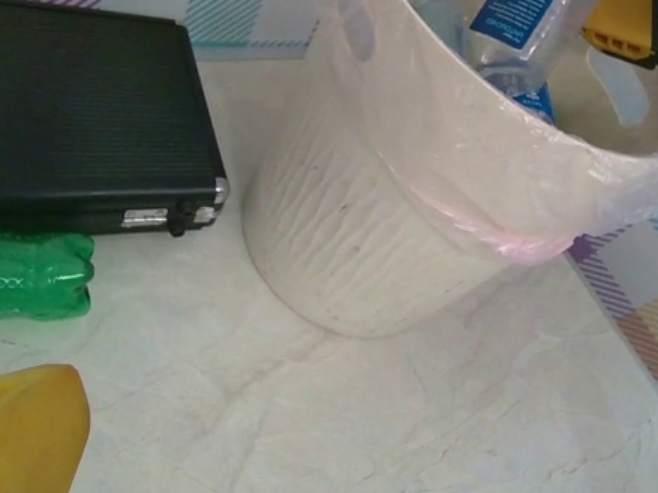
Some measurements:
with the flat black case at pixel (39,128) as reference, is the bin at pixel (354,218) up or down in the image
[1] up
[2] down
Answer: [2]
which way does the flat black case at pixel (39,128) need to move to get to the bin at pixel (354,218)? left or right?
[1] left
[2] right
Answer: [2]
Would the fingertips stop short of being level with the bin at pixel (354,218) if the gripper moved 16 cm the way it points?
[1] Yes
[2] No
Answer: [1]
